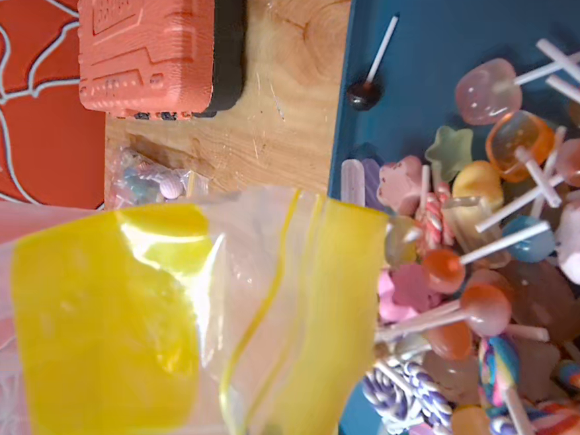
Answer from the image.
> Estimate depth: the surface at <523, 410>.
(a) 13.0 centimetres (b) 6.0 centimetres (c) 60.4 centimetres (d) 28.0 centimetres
a
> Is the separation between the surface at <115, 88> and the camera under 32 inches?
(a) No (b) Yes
b
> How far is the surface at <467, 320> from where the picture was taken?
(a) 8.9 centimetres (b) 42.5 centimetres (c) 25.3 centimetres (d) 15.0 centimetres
d
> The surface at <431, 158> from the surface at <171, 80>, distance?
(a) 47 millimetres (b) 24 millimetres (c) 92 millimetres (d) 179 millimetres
d
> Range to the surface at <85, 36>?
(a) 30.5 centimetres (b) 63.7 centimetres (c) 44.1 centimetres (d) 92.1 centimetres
c
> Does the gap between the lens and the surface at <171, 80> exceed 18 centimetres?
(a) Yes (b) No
a
